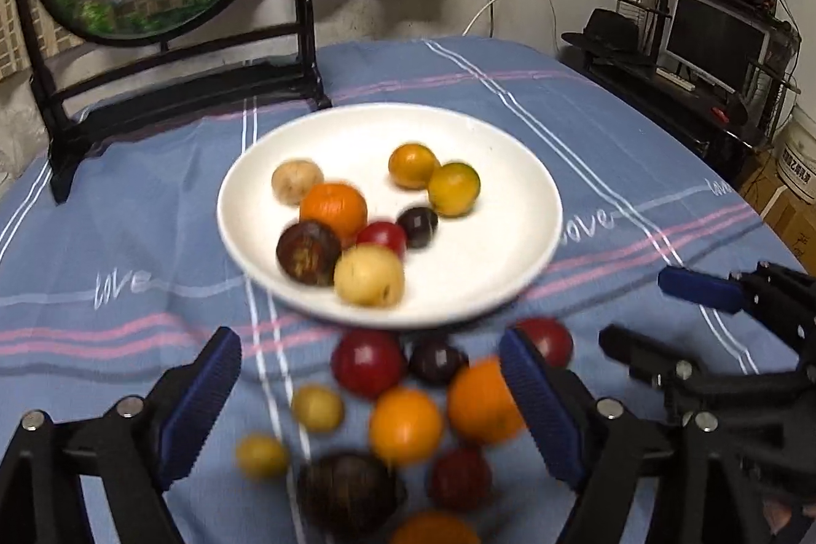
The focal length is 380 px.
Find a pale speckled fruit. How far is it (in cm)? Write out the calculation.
Position in the image: (370, 278)
Endpoints: (334, 275), (404, 275)
Apparent size = 404 - 334 = 70 px
Real size: about 3.9 cm
Depth = focal length * real size / apparent size = 380 * 3.9 / 70 = 21.2 cm
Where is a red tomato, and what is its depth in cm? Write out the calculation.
Position in the image: (384, 233)
Endpoints: (362, 229), (406, 244)
Apparent size = sqrt((406 - 362)^2 + (244 - 229)^2) = 46 px
Real size: about 2.9 cm
Depth = focal length * real size / apparent size = 380 * 2.9 / 46 = 24.0 cm
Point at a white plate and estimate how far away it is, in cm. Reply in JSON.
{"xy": [486, 256], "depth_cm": 25.2}
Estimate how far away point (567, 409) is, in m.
0.07
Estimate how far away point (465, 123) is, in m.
0.34
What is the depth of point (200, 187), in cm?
31.9
